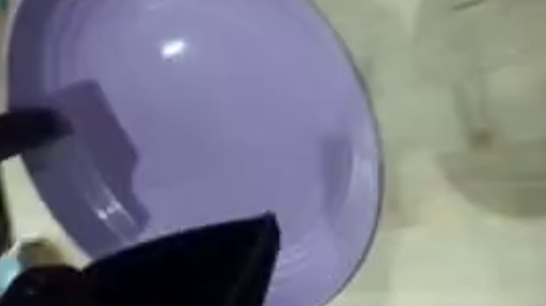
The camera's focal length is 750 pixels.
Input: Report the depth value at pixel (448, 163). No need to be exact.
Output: about 490 mm
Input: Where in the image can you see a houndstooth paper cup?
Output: I don't see a houndstooth paper cup.
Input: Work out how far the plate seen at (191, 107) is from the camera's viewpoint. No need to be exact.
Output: about 336 mm
